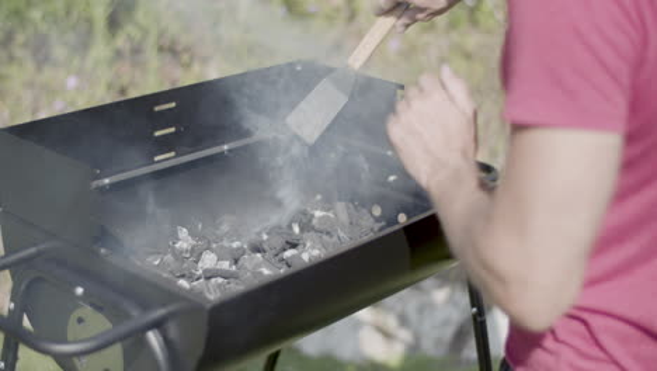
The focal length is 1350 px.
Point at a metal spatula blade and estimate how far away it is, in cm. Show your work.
Position in the image: (322, 106)
Opposite edges: (296, 134), (351, 69)
Size in the image = √((351 − 296)² + (134 − 69)²) = 85 px
Actual size ≈ 12.0 cm
Depth = focal length × actual size ÷ size in the image = 1350 × 12.0 ÷ 85 = 190.6 cm
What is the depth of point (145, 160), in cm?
203.7
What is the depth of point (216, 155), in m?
2.134
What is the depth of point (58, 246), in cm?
168.1
